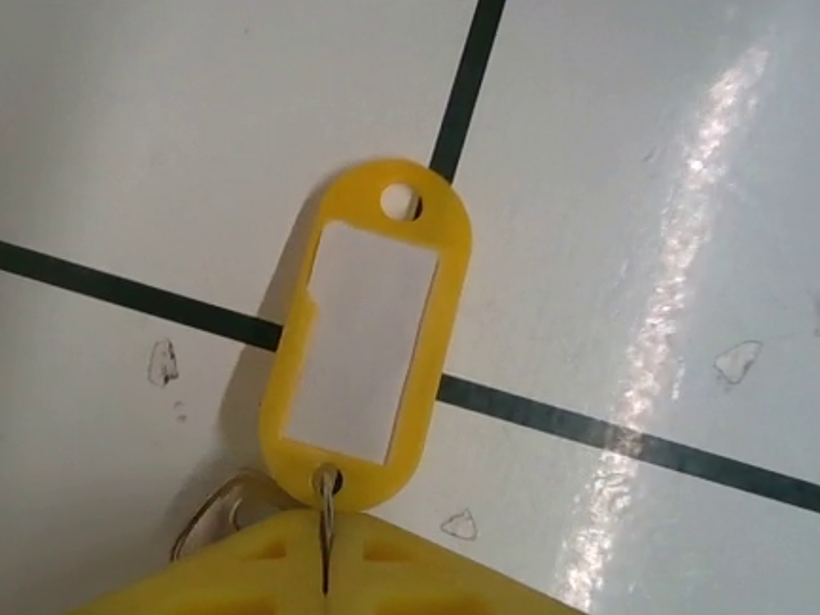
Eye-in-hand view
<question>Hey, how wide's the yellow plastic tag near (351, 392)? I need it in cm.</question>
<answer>2.2 centimetres</answer>
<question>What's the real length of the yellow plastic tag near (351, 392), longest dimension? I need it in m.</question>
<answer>0.043 metres</answer>
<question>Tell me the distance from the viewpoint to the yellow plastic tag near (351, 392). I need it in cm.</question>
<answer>10.3 centimetres</answer>
